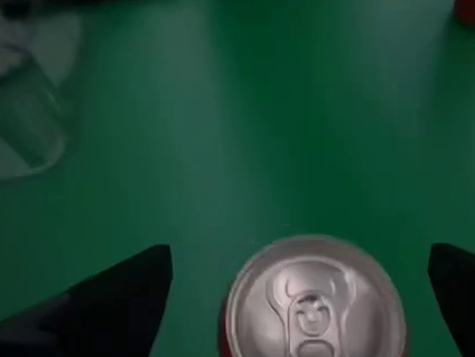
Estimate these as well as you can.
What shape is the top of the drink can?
The top of the can is round.
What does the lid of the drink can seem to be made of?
The lid seems to be made of metal.
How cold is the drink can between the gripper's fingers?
I can't tell the can's temperature from a photo.
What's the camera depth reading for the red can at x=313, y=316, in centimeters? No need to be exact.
11 centimetres
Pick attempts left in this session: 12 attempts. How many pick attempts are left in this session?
There are 12 attempts left.
